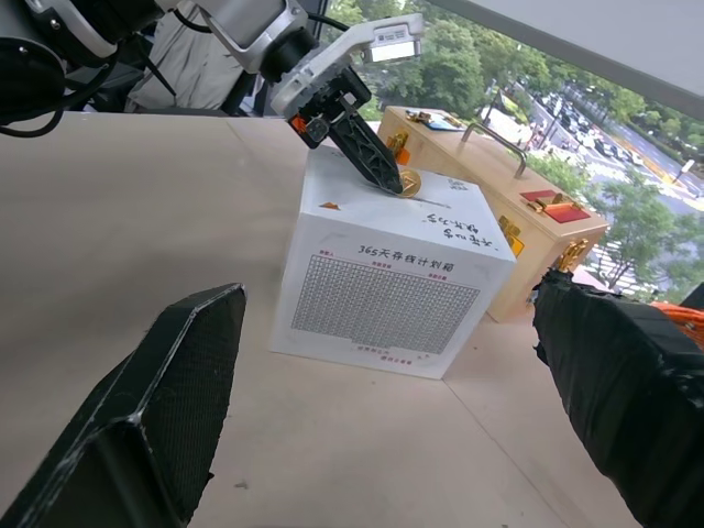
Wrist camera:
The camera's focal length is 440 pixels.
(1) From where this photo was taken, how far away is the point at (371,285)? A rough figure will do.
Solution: 33 cm.
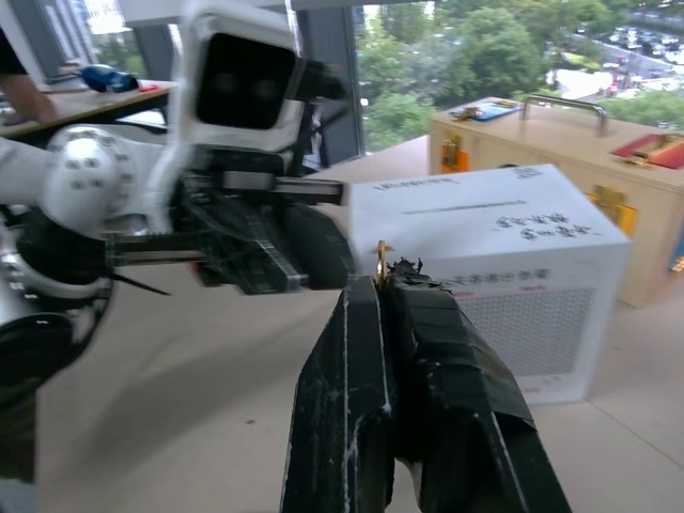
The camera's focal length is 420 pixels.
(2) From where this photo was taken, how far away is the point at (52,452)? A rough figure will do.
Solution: 34 cm.
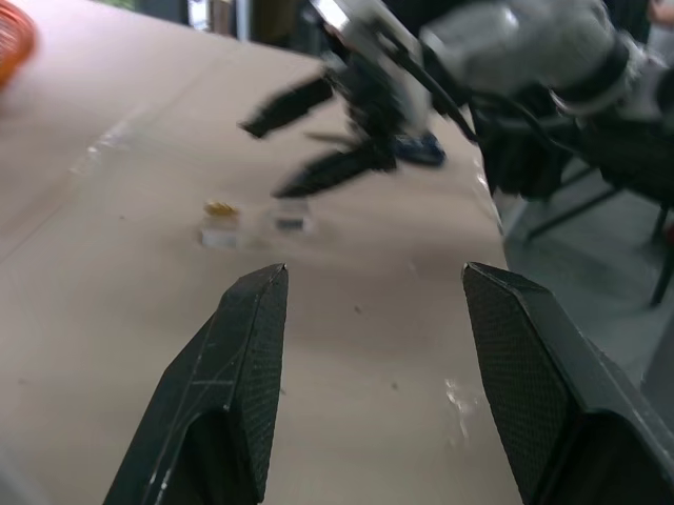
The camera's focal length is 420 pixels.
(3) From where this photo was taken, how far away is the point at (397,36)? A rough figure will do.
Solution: 25 cm.
